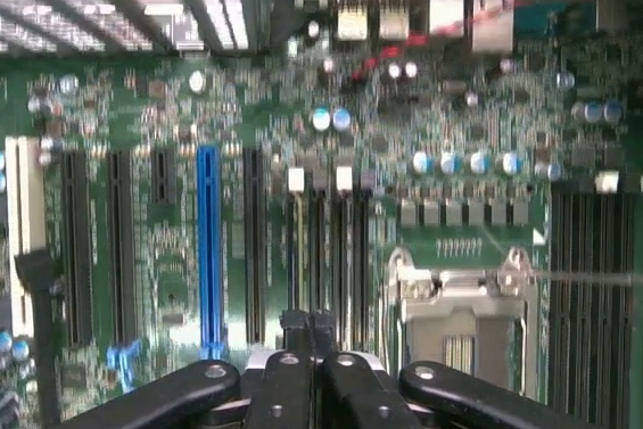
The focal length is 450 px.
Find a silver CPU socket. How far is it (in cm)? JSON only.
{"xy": [469, 321], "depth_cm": 20.8}
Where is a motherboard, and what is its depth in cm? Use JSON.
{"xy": [191, 197], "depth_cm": 20.7}
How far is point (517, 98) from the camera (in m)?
0.207
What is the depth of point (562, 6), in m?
0.195
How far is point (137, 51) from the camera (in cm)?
19.6
